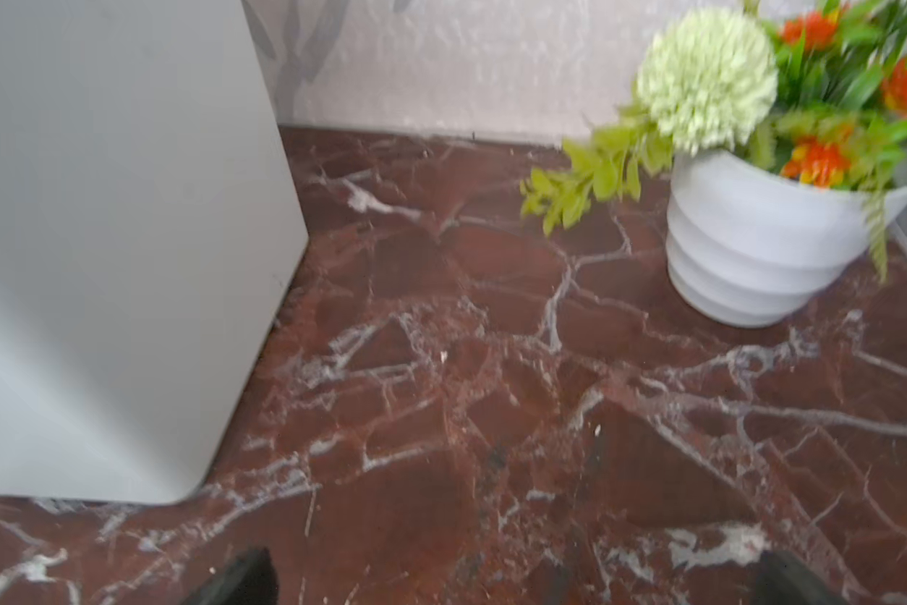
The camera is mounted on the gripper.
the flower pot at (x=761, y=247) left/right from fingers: right by 14.2 centimetres
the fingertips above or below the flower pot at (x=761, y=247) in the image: below
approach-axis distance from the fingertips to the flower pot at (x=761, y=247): 18.5 centimetres
